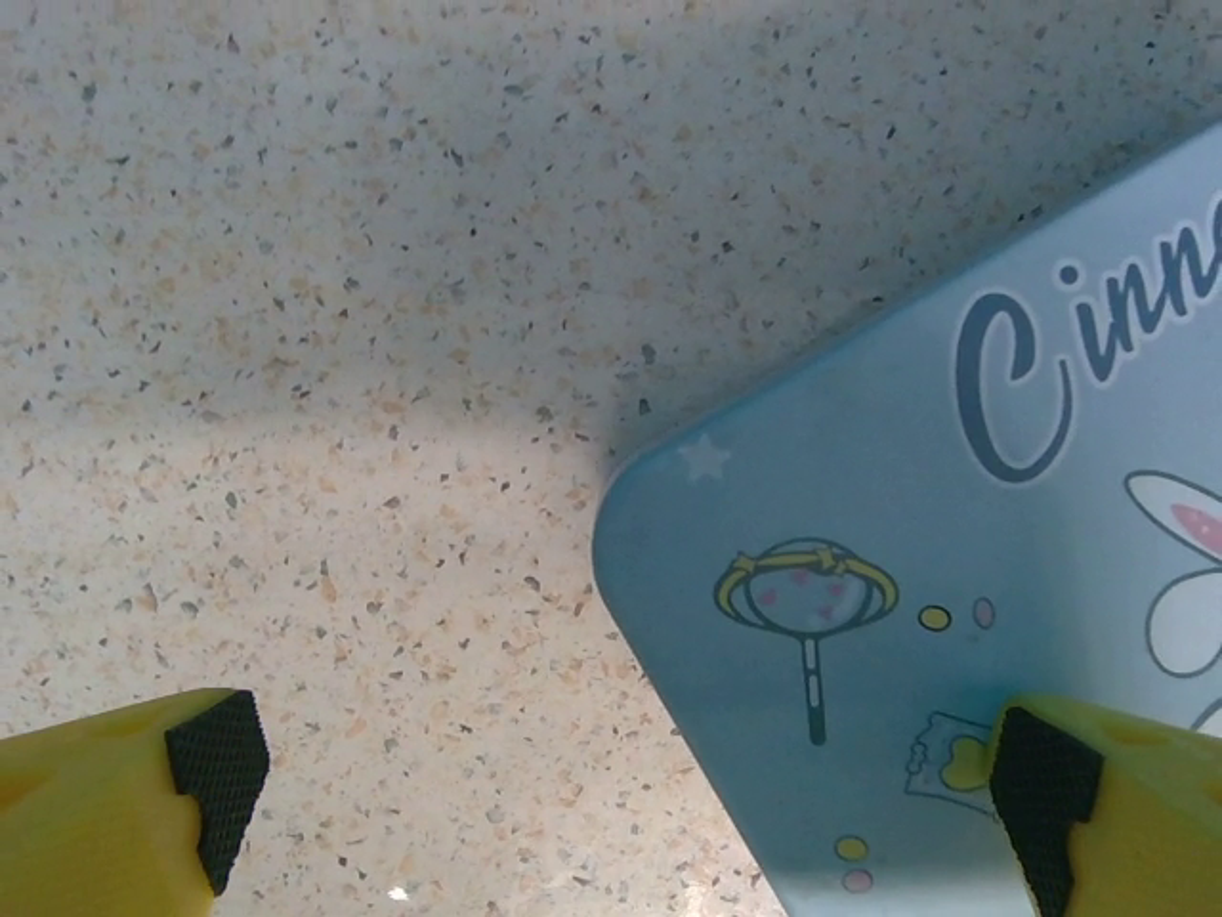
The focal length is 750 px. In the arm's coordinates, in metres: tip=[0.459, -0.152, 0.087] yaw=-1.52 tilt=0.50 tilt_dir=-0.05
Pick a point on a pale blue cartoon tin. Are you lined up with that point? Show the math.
Pale blue cartoon tin: pixel (957, 516)
Spot straight below the gripper: (606, 617)
Gap right in the picture ~ 0.049 m
Gap up in the picture ~ 0.026 m
Picture right, in the arm's axes = (cos(yaw), sin(yaw)) = (cos(-1.52), sin(-1.52)) = (0.051, -0.999)
Picture up, in the arm's axes = (-sin(yaw), cos(yaw)) = (0.999, 0.051)
Move = gap right * picture right + gap up * picture up = 0.049 * (0.051, -0.999) + 0.026 * (0.999, 0.051) = (0.028, -0.048) m
New position = tip + move = (0.459, -0.152) + (0.028, -0.048) = (0.487, -0.200) m
Distance to move = sqrt(0.028**2 + (-0.048)**2) = 0.056 m
Lined up (within 0.02 m)? 0.056 >= 0.02, so no
